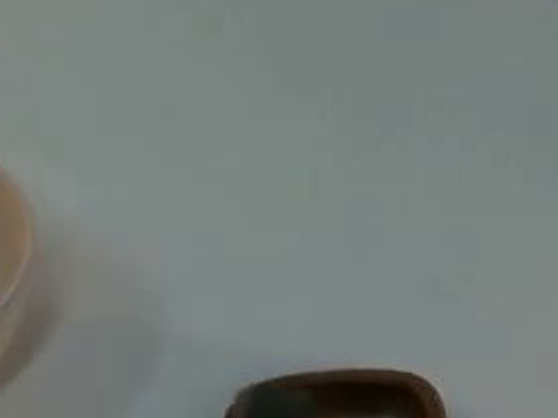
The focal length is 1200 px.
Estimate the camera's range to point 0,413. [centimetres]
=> 54.9 centimeters.
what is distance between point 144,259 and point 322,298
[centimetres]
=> 9.4 centimeters.
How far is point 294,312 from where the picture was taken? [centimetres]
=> 59.0 centimeters.
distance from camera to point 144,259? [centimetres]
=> 61.6 centimeters.
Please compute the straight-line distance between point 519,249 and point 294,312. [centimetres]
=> 12.1 centimeters.
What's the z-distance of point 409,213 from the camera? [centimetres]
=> 63.7 centimeters.
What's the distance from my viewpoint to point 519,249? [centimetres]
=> 61.8 centimeters.
